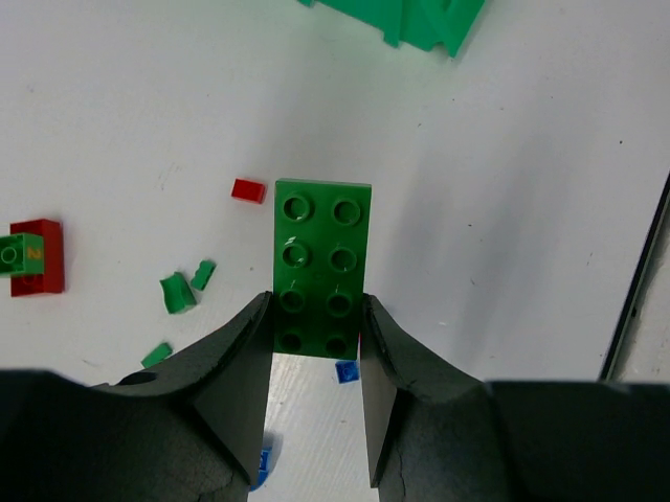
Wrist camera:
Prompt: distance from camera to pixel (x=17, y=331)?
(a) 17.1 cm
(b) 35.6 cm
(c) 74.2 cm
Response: b

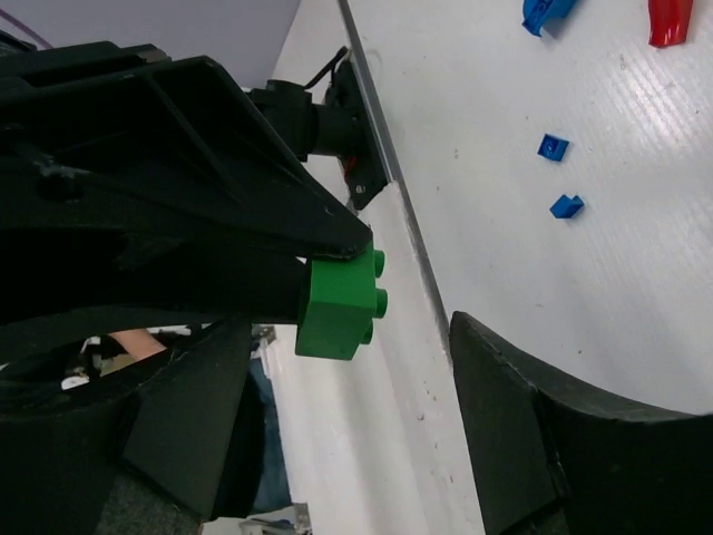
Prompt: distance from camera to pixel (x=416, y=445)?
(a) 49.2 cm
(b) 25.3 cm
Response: a

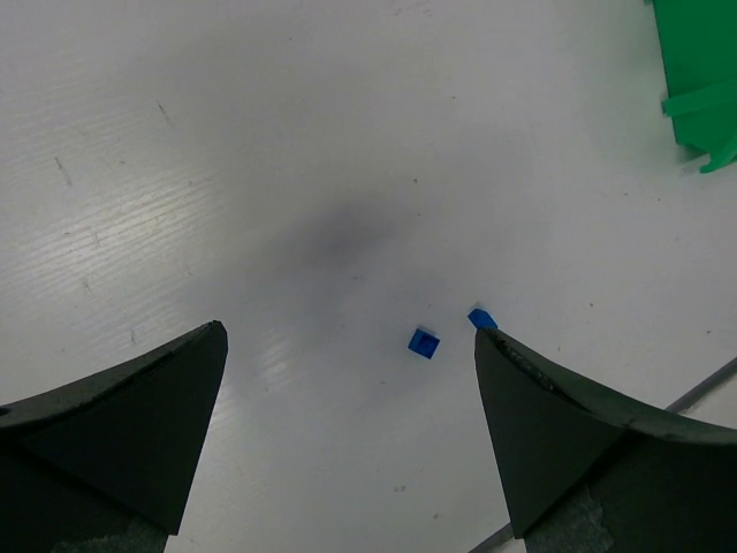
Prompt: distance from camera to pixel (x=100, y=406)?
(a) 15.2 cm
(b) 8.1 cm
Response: b

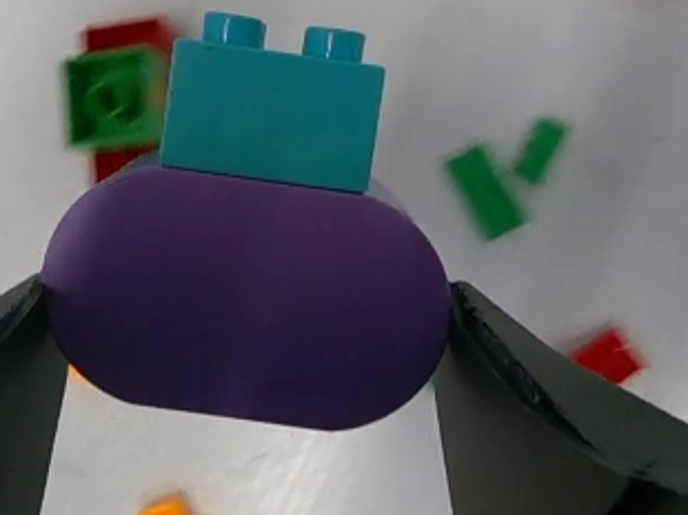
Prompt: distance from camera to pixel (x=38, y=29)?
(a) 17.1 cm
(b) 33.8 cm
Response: b

